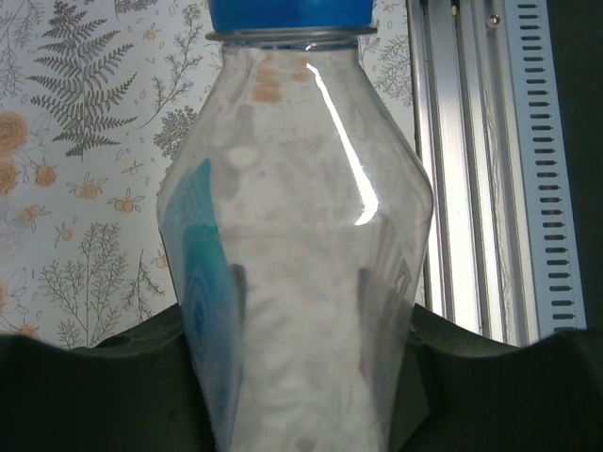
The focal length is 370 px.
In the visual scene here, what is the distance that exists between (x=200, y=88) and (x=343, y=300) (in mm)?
321

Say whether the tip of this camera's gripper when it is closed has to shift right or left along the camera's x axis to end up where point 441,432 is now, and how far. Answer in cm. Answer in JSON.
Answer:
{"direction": "right", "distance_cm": 2.3}

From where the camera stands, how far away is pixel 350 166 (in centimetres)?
6.2

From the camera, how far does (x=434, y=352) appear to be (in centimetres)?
6.4

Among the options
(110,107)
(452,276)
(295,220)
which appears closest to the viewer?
(295,220)

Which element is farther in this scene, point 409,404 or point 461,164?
point 461,164

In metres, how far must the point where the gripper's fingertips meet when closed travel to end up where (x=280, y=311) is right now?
0.086

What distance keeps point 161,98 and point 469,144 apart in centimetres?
28.2

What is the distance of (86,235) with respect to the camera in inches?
12.53

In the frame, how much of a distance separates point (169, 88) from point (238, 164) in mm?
317

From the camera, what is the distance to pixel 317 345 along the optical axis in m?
0.065

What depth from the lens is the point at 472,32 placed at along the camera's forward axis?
34.4 centimetres

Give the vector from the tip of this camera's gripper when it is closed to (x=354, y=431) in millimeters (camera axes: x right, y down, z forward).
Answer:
(10, 23, -75)

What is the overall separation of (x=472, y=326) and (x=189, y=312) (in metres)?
0.296

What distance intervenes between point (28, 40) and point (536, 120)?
47.6 cm

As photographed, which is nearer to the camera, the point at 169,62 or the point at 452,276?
the point at 452,276

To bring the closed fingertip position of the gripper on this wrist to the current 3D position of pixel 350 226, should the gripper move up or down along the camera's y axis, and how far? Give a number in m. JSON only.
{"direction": "up", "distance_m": 0.019}

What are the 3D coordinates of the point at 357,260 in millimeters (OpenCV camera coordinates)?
(10, 6, 62)

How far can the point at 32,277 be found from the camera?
31.3 cm

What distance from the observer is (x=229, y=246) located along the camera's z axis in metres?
0.062

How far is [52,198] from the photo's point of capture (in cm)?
32.3

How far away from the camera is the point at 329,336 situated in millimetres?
65

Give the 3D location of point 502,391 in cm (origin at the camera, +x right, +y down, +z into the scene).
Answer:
(2.5, 2.0, 4.4)

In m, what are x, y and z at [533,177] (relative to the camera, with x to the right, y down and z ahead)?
(0.209, -0.044, 0.324)

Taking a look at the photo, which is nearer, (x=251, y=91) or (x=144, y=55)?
(x=251, y=91)

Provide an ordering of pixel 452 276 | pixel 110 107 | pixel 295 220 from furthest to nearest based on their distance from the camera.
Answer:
pixel 110 107 > pixel 452 276 > pixel 295 220

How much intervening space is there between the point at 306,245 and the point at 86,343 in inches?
12.54
